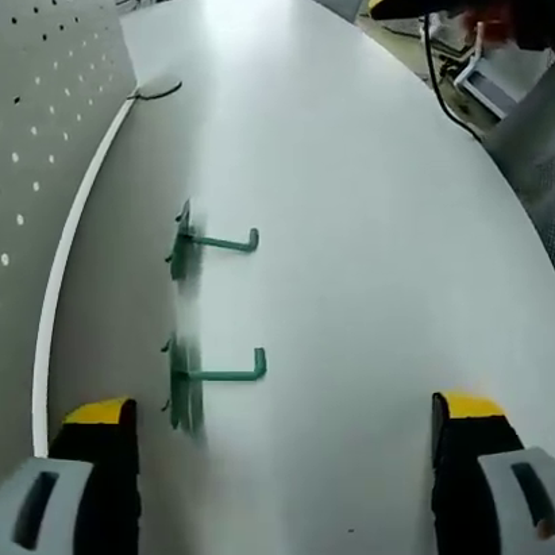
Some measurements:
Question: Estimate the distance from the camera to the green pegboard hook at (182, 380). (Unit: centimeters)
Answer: 11.5

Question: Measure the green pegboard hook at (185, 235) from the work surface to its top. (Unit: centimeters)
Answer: 1.6

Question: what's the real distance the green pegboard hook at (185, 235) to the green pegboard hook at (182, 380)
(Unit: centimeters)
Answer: 7.4

